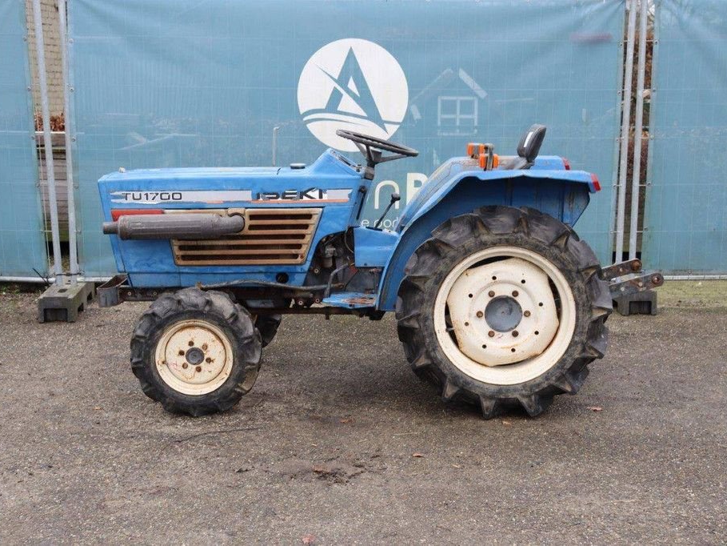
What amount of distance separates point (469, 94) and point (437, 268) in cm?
305

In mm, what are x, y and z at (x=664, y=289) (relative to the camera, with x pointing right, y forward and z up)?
(2820, 8014, -154)

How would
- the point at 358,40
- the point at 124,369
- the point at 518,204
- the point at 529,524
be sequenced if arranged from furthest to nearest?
the point at 358,40
the point at 124,369
the point at 518,204
the point at 529,524

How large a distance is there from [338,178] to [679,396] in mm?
2373

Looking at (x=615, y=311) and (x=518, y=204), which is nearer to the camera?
(x=518, y=204)

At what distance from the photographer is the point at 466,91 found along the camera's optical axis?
7.11 meters

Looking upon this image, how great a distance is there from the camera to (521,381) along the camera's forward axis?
4.57 meters

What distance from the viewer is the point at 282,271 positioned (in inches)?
193

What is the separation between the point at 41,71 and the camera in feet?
23.1

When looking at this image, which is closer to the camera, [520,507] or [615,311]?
[520,507]

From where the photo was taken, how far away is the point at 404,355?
600cm

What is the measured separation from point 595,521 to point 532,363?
50.1 inches

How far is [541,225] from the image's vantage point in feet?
14.8

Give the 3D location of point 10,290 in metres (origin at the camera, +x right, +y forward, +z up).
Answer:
(-3.21, 7.84, -0.16)

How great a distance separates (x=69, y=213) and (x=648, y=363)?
476cm

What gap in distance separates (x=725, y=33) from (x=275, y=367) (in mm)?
4549

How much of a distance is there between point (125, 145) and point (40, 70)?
0.88m

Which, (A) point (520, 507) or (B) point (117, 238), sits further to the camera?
(B) point (117, 238)

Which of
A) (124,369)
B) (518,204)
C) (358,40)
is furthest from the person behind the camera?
(358,40)

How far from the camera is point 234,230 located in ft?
15.4

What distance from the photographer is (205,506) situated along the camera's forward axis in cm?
365

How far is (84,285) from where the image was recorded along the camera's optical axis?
7.37 metres

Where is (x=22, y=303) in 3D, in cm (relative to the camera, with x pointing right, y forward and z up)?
(-295, 747, -27)
